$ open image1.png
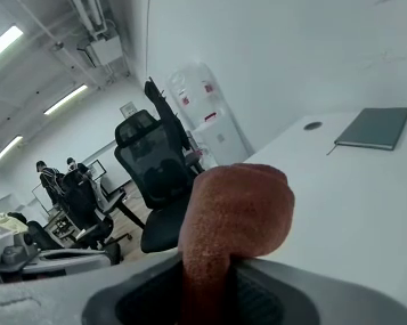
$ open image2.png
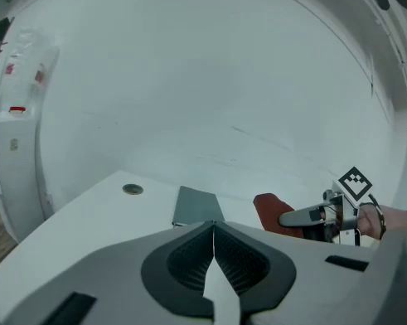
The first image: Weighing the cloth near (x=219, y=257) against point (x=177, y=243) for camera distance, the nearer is the cloth near (x=219, y=257).
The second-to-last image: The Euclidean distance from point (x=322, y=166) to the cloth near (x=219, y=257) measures 15.7 in.
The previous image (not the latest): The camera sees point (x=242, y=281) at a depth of 3.0 in.
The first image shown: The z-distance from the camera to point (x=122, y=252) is 75.9 in.
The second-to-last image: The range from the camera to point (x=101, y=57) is 105.7 in.
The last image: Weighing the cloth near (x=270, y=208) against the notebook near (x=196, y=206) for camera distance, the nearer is the cloth.
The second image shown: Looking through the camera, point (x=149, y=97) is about 18.3 in away.
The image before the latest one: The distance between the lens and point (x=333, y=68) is 19.7 in.
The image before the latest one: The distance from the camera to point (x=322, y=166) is 14.6 in.
